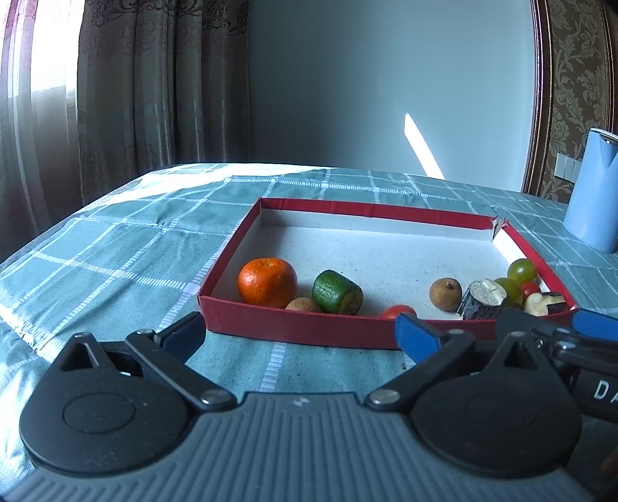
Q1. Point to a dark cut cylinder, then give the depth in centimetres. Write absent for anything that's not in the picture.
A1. column 480, row 299, 18.2 centimeters

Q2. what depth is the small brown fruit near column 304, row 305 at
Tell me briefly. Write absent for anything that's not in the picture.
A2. Close to 18.6 centimeters.

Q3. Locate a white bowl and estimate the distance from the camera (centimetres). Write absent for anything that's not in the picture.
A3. absent

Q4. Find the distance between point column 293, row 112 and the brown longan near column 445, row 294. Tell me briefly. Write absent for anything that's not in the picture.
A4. ~115.2 centimeters

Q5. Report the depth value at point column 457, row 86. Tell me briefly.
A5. About 85.2 centimeters from the camera.

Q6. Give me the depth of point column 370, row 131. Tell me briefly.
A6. I'd say 108.0 centimeters.

